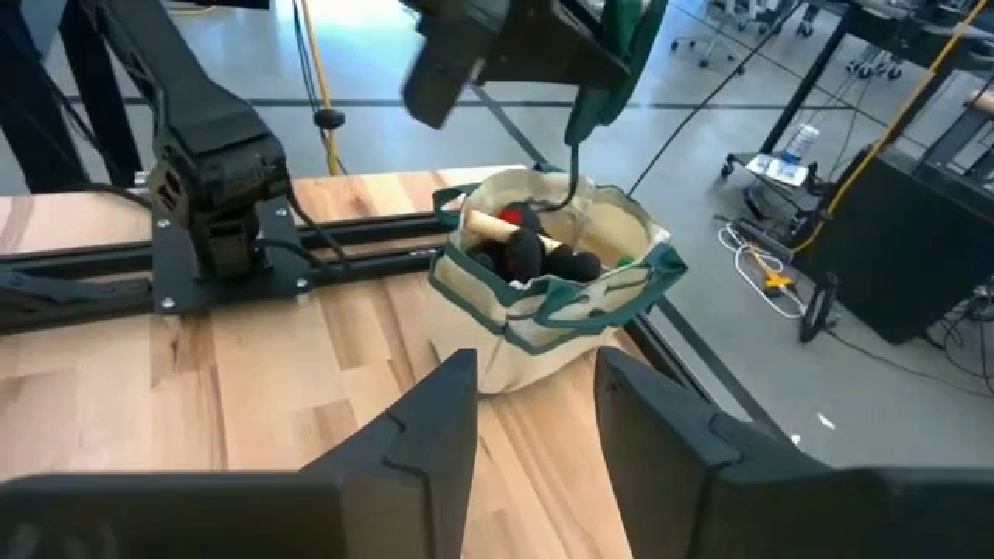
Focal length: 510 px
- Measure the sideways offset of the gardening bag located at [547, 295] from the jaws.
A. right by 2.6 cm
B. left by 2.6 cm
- A. right by 2.6 cm
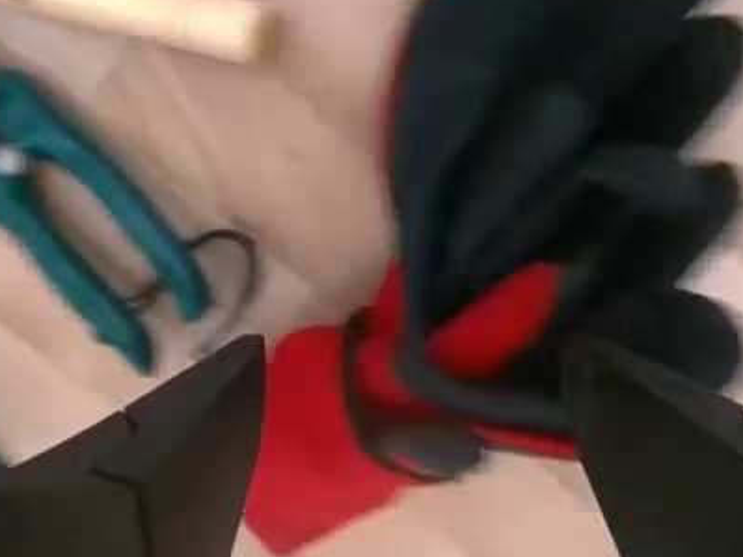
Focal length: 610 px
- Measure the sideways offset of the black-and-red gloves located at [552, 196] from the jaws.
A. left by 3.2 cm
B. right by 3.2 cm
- B. right by 3.2 cm
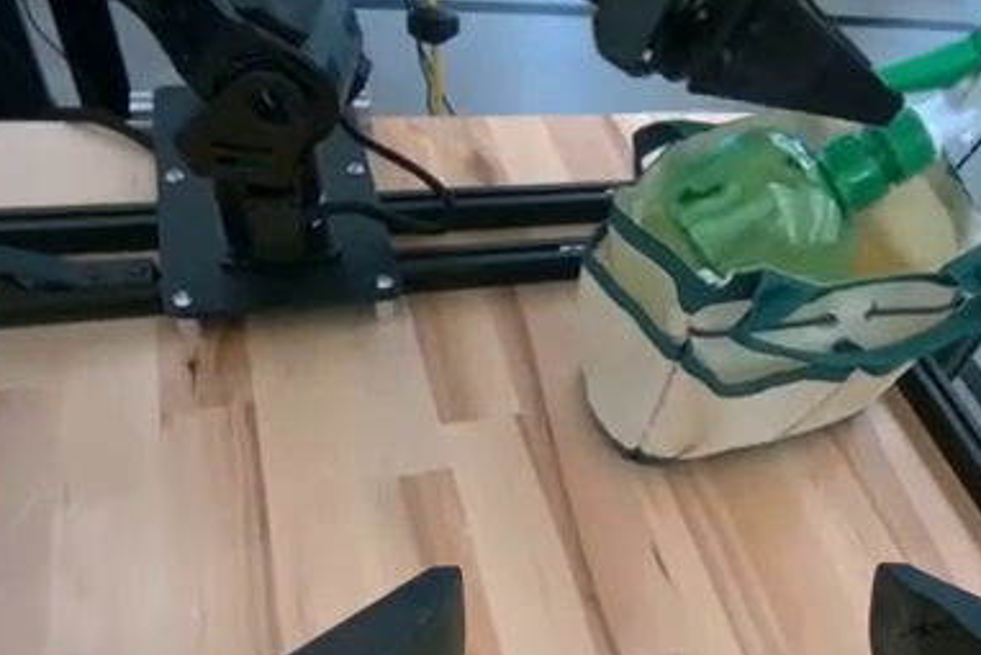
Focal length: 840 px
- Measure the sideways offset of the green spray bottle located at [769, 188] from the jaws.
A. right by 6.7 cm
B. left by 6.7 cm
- A. right by 6.7 cm
